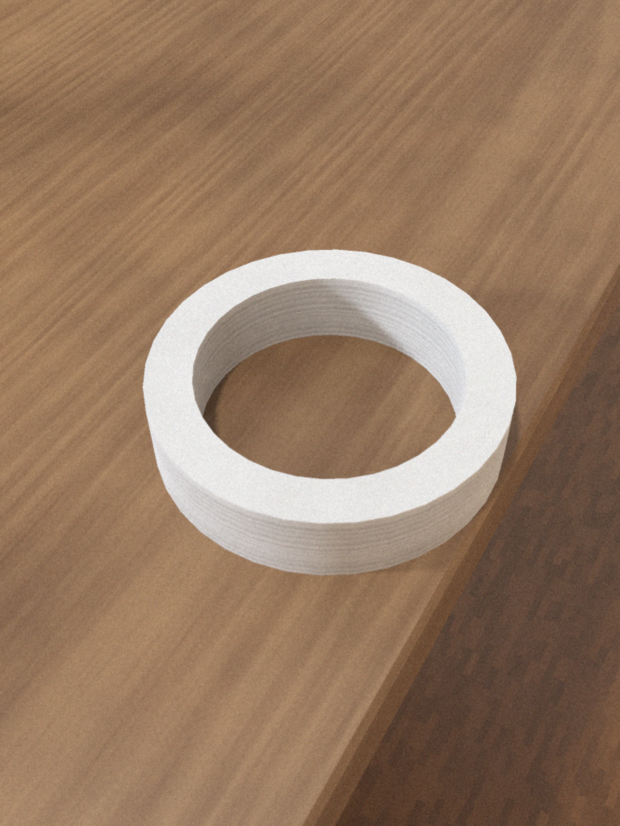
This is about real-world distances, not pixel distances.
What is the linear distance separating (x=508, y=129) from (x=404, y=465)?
7.70 inches

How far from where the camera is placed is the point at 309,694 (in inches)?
9.28

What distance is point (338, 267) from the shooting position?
301 millimetres

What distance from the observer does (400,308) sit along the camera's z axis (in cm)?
29.7

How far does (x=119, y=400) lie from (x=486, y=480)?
0.11 meters

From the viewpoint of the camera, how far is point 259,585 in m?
0.26

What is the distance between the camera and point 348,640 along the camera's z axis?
24.5 cm

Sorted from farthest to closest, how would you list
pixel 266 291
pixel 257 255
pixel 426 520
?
pixel 257 255 → pixel 266 291 → pixel 426 520

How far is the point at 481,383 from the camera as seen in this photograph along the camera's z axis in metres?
0.27

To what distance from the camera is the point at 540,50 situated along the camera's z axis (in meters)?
0.43

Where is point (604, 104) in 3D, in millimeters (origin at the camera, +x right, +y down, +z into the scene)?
(120, -126, 401)

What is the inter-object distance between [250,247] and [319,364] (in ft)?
0.20

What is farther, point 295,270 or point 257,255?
point 257,255

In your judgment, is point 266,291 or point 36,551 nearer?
point 36,551

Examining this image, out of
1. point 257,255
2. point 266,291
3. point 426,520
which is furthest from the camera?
point 257,255

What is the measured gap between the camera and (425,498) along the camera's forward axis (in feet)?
0.80

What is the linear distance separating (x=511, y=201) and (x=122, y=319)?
0.485 ft

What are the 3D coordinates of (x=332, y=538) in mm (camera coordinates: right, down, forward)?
(6, 31, 244)

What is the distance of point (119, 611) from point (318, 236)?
0.16 meters

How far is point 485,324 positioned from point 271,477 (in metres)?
0.08

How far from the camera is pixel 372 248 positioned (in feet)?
1.13

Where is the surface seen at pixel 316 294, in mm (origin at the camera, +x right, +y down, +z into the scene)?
(2, -37, 302)

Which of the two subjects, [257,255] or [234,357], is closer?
[234,357]
